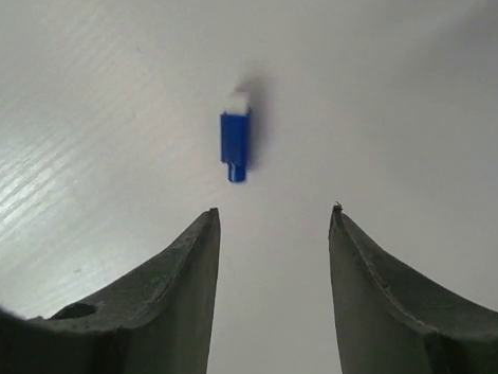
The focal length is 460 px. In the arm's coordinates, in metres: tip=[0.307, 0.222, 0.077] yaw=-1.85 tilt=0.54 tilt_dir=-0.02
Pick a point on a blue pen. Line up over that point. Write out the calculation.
Blue pen: at (237, 114)
Where the gripper would land: (297, 150)
Gap right in the picture ~ -0.026 m
Gap up in the picture ~ 0.019 m
Picture right, in the arm's axes = (cos(yaw), sin(yaw)) = (cos(-1.85), sin(-1.85)) = (-0.276, -0.961)
Picture up, in the arm's axes = (-sin(yaw), cos(yaw)) = (0.961, -0.276)
Move = gap right * picture right + gap up * picture up = -0.026 * (-0.276, -0.961) + 0.019 * (0.961, -0.276) = (0.025, 0.020) m
Target = tip + move = (0.307, 0.222) + (0.025, 0.020) = (0.332, 0.242) m
Distance to move = sqrt(0.025**2 + 0.020**2) = 0.032 m
Lined up before moving (within 0.02 m)? 0.032 >= 0.02, so no
